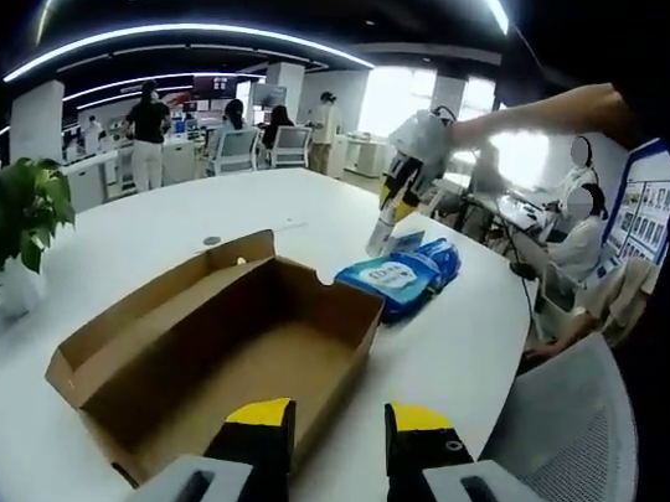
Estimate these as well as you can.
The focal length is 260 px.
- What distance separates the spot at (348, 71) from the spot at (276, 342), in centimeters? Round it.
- Around 571 cm.
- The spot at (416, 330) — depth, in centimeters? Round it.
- Somewhere near 37 cm.
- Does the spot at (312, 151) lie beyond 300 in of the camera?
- No
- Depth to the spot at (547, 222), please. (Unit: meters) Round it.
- Roughly 1.58 m.
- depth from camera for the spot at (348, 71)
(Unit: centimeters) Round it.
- 449 cm from the camera.
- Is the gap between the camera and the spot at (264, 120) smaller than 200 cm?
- No
